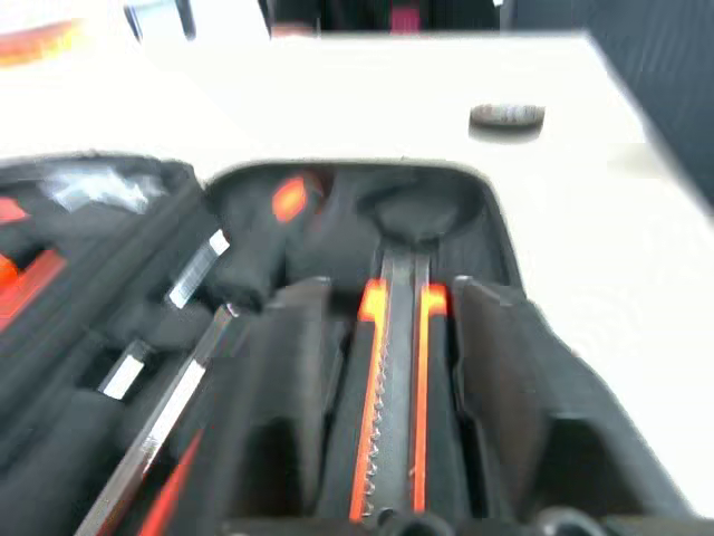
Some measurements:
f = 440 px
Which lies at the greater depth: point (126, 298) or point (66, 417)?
point (126, 298)
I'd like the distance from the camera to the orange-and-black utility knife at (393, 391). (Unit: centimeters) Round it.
14
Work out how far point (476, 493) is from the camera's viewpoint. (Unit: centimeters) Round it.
11
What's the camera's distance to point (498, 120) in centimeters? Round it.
30
